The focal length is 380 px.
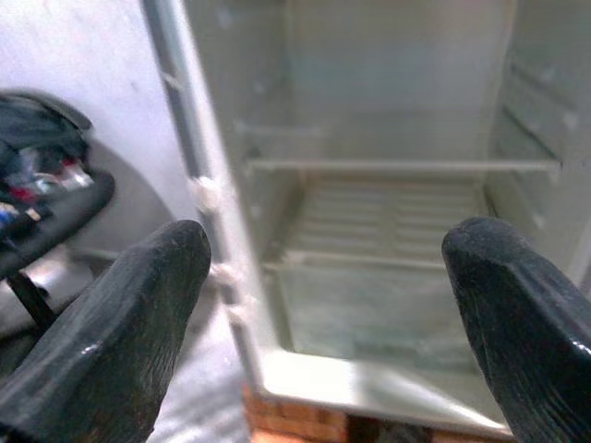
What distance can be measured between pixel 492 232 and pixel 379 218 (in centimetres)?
53.4

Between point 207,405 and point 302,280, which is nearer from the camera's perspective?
point 302,280

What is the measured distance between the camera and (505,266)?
2.84 inches

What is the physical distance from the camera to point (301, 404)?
62.8 centimetres

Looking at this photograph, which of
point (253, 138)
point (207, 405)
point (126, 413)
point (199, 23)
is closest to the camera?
point (126, 413)

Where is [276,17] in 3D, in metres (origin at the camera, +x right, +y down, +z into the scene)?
(-0.027, -0.313, 0.576)

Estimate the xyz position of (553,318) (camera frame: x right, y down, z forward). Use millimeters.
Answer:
(42, 17, 60)

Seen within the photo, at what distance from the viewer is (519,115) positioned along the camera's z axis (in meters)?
0.55

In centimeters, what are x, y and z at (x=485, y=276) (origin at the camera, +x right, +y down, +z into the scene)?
(4.1, 1.2, 7.8)

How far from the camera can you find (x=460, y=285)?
9.0 cm

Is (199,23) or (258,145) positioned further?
(258,145)

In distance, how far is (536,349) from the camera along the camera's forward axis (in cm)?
6.3

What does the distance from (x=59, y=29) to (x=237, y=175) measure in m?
0.77

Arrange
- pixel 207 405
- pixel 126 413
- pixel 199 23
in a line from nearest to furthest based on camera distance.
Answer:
1. pixel 126 413
2. pixel 199 23
3. pixel 207 405

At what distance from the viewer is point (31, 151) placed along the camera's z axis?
851 mm

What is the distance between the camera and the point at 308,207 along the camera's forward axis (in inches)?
26.17

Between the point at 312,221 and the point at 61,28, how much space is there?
80.0 centimetres

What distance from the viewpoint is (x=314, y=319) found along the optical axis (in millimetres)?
633

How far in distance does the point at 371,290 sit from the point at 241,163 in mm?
272

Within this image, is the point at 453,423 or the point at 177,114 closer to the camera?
the point at 177,114

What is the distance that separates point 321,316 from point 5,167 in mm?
768

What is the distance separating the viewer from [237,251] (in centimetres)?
48.9

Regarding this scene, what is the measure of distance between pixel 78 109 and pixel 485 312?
1.16 metres
